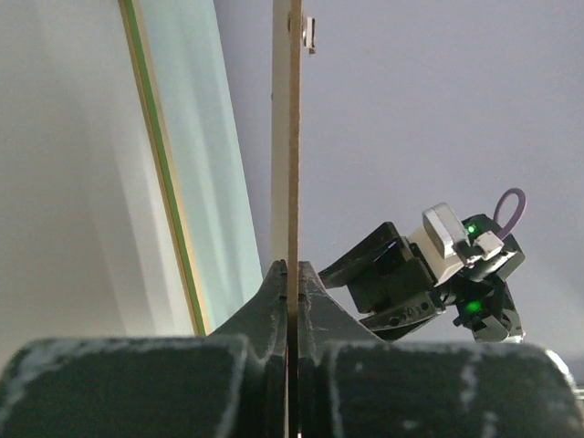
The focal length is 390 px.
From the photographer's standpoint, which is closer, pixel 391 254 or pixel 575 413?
pixel 575 413

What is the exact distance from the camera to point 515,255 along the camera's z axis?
422 millimetres

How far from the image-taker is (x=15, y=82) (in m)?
0.254

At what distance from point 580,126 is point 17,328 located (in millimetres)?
958

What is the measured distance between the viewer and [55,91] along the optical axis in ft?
0.950

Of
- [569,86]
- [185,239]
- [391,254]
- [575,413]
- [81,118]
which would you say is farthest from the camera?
[569,86]

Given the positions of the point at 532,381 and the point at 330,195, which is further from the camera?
the point at 330,195

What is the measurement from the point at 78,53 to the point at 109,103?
5.0 centimetres

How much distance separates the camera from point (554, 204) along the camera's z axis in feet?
2.715

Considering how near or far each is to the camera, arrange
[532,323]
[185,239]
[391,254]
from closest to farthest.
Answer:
[391,254]
[185,239]
[532,323]

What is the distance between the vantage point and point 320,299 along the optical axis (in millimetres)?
101

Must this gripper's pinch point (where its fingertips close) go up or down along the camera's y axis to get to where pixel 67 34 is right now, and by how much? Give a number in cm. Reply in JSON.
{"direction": "up", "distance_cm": 16.5}

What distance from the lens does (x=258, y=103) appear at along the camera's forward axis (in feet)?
2.734

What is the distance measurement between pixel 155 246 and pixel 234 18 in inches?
22.55

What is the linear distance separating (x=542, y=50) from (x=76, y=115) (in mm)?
826

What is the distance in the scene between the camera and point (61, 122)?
11.48 inches

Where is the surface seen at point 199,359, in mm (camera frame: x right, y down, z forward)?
(-8, 12, 33)

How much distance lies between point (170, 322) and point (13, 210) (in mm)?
220

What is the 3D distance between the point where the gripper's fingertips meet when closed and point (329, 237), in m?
0.771

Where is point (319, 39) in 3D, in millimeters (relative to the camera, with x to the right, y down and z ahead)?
(56, -361, 787)

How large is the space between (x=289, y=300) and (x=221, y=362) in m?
0.065

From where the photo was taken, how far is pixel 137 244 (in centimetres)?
38.3

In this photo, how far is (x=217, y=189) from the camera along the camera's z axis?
0.651m

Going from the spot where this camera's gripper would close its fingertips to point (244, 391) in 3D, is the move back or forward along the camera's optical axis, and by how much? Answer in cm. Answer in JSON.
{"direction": "back", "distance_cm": 11.2}

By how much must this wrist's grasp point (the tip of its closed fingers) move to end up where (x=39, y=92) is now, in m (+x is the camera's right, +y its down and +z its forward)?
(-0.176, -0.107, 0.124)

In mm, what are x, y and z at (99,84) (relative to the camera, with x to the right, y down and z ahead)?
(-169, -118, 345)

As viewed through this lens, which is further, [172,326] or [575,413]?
[172,326]
